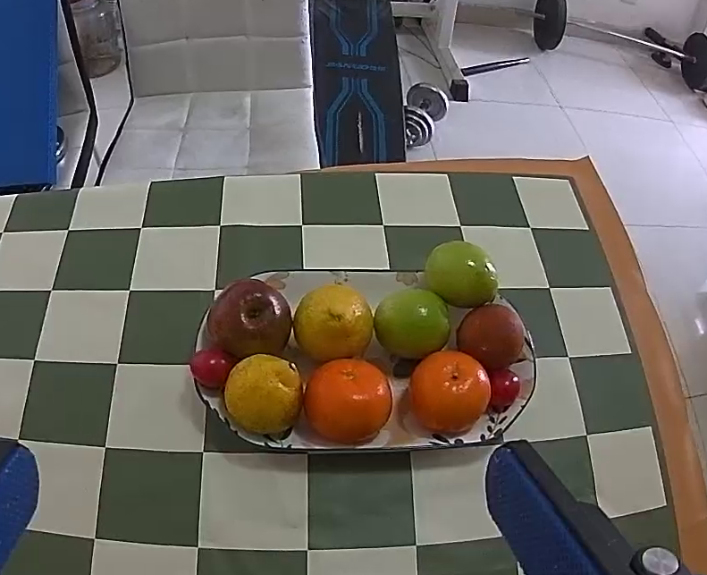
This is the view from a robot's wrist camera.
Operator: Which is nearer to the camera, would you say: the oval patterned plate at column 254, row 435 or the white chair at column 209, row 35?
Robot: Should be the oval patterned plate.
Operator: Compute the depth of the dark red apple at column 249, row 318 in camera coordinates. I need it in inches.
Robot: Its depth is about 15.5 inches.
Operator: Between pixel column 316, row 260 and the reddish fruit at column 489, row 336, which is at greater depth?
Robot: That's pixel column 316, row 260.
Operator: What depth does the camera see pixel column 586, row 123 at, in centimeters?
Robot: Depth: 190.1 centimeters.
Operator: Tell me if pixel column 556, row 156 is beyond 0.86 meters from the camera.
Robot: Yes
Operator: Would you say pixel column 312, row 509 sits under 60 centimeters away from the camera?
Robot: Yes
